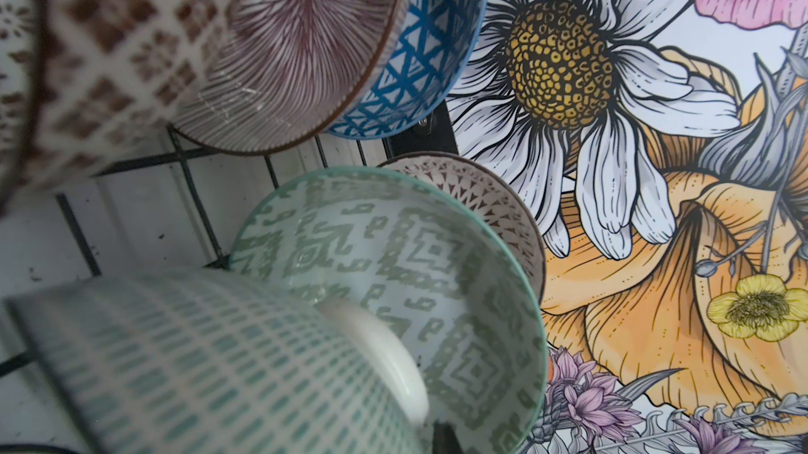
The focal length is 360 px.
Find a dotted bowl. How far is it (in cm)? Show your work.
Location: (504, 201)
Edge pixels: (416, 151), (545, 262)
Apparent size = sqrt((545 - 416)^2 + (262 - 151)^2) = 170 px
True size: about 7.8 cm
Depth = focal length * true size / apparent size = 360 * 7.8 / 170 = 16.5 cm
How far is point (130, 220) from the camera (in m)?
0.12
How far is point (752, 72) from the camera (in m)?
0.26
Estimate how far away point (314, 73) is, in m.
0.14
